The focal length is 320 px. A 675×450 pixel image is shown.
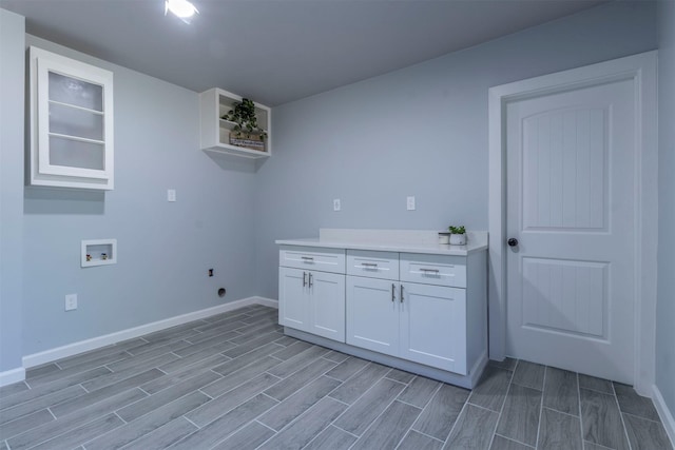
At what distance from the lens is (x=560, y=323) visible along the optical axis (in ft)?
7.33

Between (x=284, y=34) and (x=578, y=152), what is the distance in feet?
7.14

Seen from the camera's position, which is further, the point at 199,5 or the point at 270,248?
the point at 270,248

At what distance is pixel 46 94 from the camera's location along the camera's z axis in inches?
87.2

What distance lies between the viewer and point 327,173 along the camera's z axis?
338 centimetres

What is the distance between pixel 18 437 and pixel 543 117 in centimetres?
355

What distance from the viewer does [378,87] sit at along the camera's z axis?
9.80 ft

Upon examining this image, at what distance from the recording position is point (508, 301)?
7.93 ft

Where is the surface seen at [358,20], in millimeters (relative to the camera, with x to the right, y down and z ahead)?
(137, -1367, 2166)

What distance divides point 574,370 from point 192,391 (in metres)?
2.50

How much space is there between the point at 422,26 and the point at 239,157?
2.40 m

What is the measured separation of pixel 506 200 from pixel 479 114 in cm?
68

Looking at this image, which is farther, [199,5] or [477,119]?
[477,119]

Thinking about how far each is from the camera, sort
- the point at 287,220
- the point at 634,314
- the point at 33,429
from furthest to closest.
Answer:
the point at 287,220
the point at 634,314
the point at 33,429

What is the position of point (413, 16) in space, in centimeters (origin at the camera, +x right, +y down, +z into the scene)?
(50, -136, 212)

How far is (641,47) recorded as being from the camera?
1.92 metres

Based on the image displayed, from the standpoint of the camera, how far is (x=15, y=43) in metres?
2.05

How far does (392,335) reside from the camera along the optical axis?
226cm

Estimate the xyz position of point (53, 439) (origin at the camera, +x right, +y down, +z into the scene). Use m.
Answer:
(-1.36, 1.03, 1.55)

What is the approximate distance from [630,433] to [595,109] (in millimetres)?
1858

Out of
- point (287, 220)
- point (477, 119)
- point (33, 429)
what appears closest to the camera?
point (33, 429)

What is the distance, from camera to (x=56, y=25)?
220 cm

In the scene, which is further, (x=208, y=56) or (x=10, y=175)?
(x=208, y=56)
